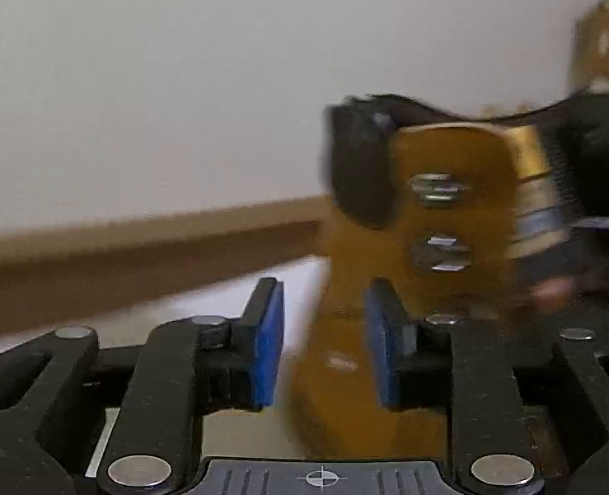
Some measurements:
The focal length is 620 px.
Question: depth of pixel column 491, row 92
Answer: 1.91 m

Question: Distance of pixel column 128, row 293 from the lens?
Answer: 1.52 m

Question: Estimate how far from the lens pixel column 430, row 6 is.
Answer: 1.66 m

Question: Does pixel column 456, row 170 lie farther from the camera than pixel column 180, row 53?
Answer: no

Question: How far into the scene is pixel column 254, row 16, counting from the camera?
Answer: 1.49 m

